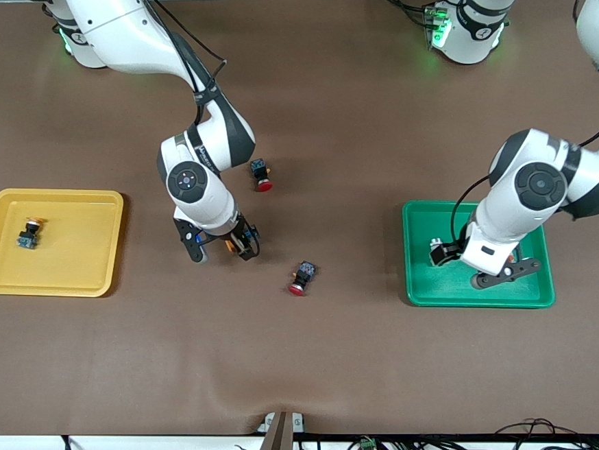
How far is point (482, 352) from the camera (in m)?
1.000
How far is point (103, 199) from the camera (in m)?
1.125
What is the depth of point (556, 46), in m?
1.279
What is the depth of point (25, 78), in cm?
127.5
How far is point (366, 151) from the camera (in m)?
1.176
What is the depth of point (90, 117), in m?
1.228
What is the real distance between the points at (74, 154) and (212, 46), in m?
0.485
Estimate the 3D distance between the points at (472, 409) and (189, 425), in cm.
60.7
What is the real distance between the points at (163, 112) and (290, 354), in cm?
71.5
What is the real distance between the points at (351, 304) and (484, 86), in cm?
71.4
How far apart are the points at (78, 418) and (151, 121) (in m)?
0.737
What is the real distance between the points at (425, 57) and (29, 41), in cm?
115.8
